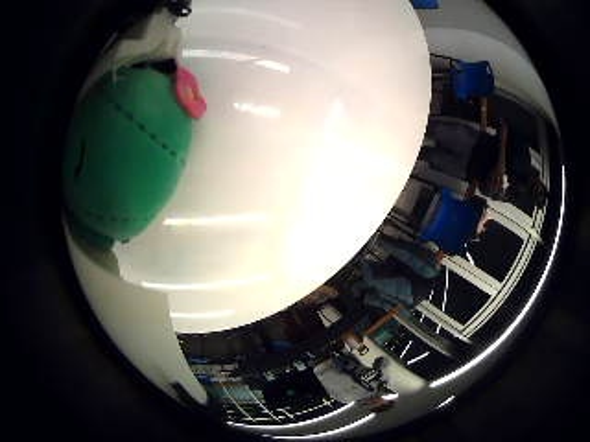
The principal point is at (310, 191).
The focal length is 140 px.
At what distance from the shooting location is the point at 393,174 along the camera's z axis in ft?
0.74

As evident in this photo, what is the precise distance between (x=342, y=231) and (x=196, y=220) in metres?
0.18

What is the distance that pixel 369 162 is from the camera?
0.18 metres

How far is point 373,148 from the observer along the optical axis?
0.17 metres

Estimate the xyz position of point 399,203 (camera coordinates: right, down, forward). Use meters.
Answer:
(1.449, 0.252, 2.137)

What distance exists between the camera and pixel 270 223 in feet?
0.43

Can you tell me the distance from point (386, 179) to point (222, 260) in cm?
25.6

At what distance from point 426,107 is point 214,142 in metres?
0.40

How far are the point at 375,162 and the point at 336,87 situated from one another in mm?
114

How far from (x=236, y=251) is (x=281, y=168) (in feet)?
0.31

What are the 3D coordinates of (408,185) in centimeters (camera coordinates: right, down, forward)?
(154.8, -6.1, 201.3)

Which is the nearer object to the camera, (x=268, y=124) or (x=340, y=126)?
(x=268, y=124)

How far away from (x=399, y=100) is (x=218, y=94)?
0.761ft

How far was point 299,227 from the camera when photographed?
6.04 inches

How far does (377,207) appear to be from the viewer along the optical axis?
23.5 centimetres

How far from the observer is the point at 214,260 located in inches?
4.32

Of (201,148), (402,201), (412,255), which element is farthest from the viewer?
(402,201)

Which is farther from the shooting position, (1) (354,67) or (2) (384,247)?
(2) (384,247)

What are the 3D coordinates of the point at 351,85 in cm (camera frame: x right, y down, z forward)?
(3.8, -10.7, 12.0)

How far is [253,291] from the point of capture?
0.15 m

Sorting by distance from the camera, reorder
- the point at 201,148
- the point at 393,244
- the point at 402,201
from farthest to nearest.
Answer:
the point at 402,201 → the point at 393,244 → the point at 201,148

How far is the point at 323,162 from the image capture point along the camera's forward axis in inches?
5.44
